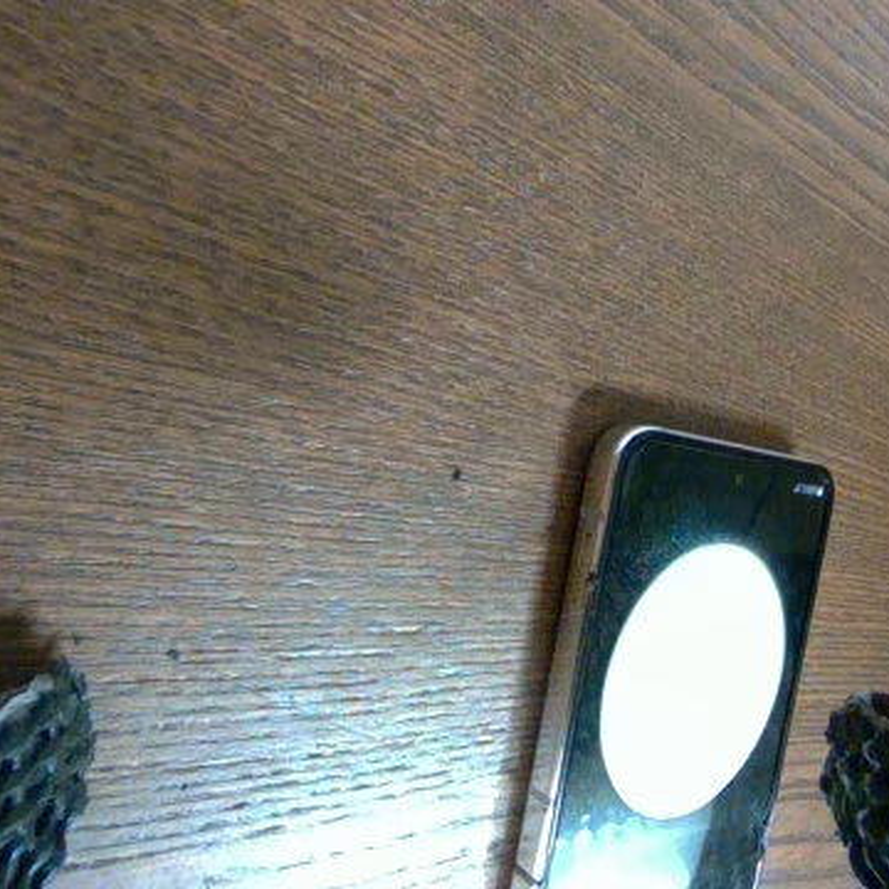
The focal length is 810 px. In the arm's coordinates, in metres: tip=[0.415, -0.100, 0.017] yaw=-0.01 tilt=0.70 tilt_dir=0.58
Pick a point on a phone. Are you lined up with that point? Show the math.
Phone: pixel (705, 509)
Going straight down, the gripper lands at: (346, 652)
Error right in the picture ≈ 0.072 m
Error up in the picture ≈ 0.017 m
Picture right, in the arm's axes = (cos(yaw), sin(yaw)) = (cos(-0.01), sin(-0.01)) = (1.000, -0.010)
Picture up, in the arm's axes = (-sin(yaw), cos(yaw)) = (0.010, 1.000)
Move = error right · picture right + error up · picture up = 0.072 · (1.000, -0.010) + 0.017 · (0.010, 1.000) = (0.072, 0.016) m
New position = tip + move = (0.415, -0.100) + (0.072, 0.016) = (0.487, -0.084) m
Distance to move = √(0.072² + 0.016²) = 0.074 m
Lined up (within 0.02 m)? 0.074 ≥ 0.02, so no
